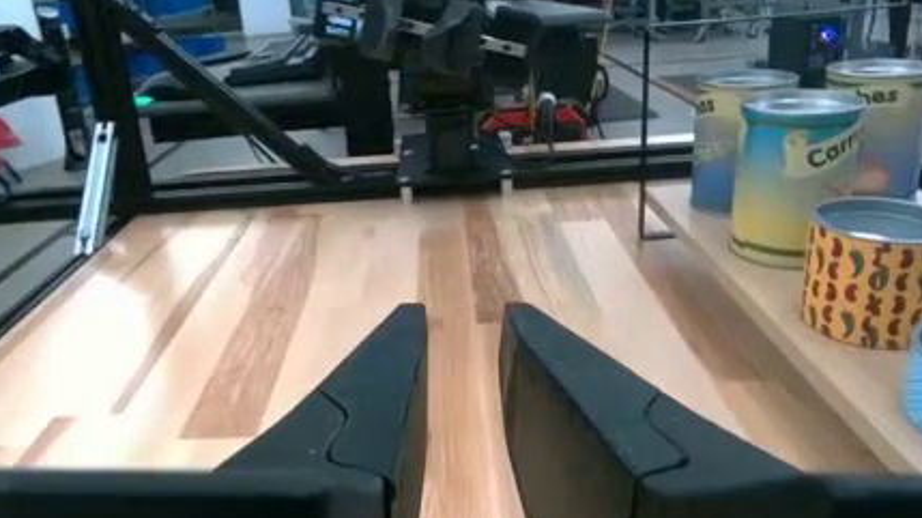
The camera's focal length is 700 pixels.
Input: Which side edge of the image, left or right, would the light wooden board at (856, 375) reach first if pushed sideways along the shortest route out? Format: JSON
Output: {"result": "right"}
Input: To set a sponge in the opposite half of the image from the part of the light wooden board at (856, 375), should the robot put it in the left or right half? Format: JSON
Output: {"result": "left"}
